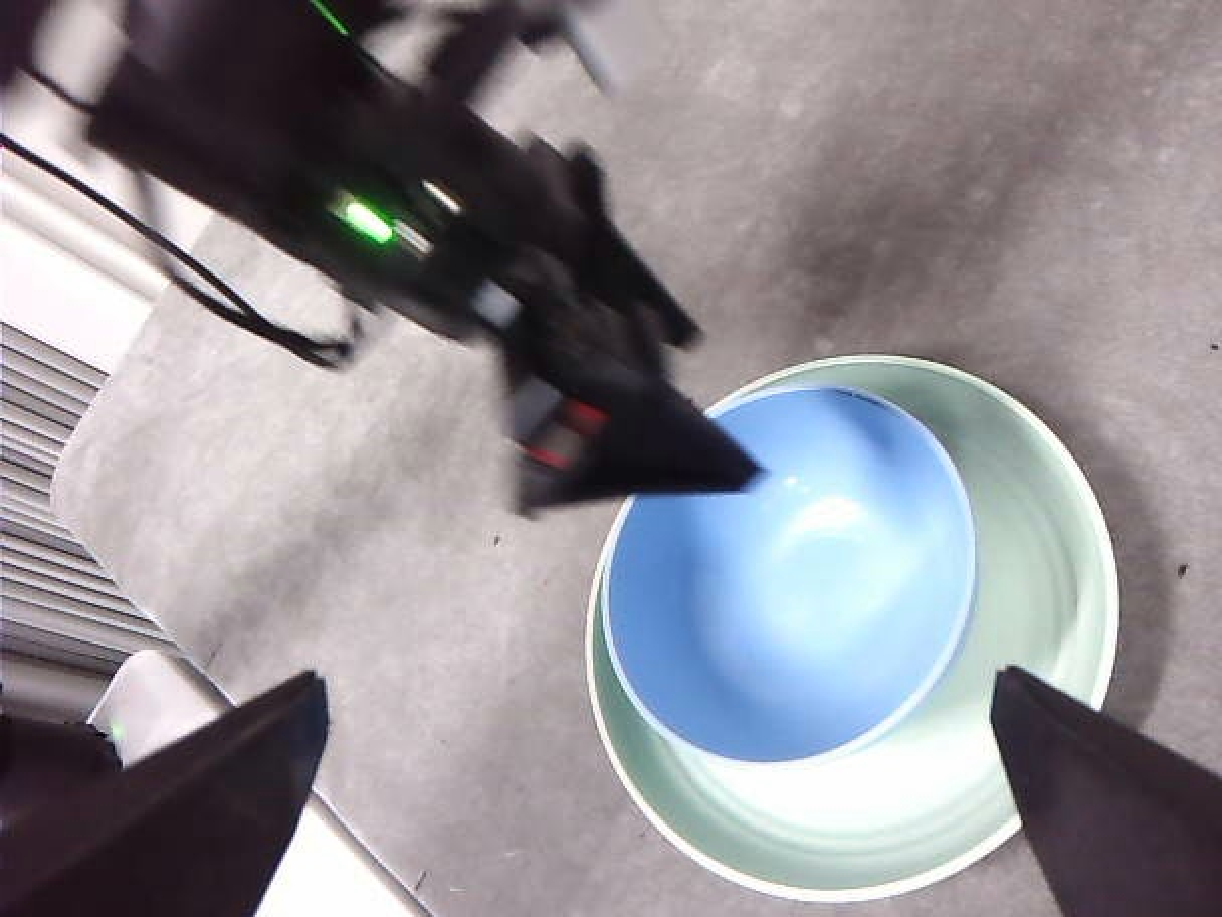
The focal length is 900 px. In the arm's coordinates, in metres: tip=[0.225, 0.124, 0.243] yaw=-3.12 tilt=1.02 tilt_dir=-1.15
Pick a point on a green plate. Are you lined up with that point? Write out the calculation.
Green plate: at (881, 819)
Spot straight below the gripper: (1033, 882)
Gap right in the image ≈ -0.046 m
Gap up in the image ≈ 0.022 m
Image right, in the arm's axes = (cos(yaw), sin(yaw)) = (cos(-3.12), sin(-3.12)) = (-1.000, -0.022)
Image up, in the arm's axes = (-sin(yaw), cos(yaw)) = (0.022, -1.000)
Move = gap right * image right + gap up * image up = -0.046 * (-1.000, -0.022) + 0.022 * (0.022, -1.000) = (0.046, -0.021) m
Target = tip + move = (0.225, 0.124) + (0.046, -0.021) = (0.271, 0.103) m
Distance to move = sqrt(0.046^2 + (-0.021)^2) = 0.051 m
Lined up (within 0.02 m)? 0.051 >= 0.02, so no
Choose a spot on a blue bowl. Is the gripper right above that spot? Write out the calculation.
Blue bowl: at (784, 614)
Spot straight below the gripper: (1033, 882)
Gap right in the image ≈ -0.072 m
Gap up in the image ≈ 0.100 m
Image right, in the arm's axes = (cos(yaw), sin(yaw)) = (cos(-3.12), sin(-3.12)) = (-1.000, -0.022)
Image up, in the arm's axes = (-sin(yaw), cos(yaw)) = (0.022, -1.000)
Move = gap right * image right + gap up * image up = -0.072 * (-1.000, -0.022) + 0.100 * (0.022, -1.000) = (0.074, -0.098) m
Target = tip + move = (0.225, 0.124) + (0.074, -0.098) = (0.299, 0.026) m
Distance to move = sqrt(0.074^2 + (-0.098)^2) = 0.123 m
Lined up (within 0.02 m)? 0.123 >= 0.02, so no
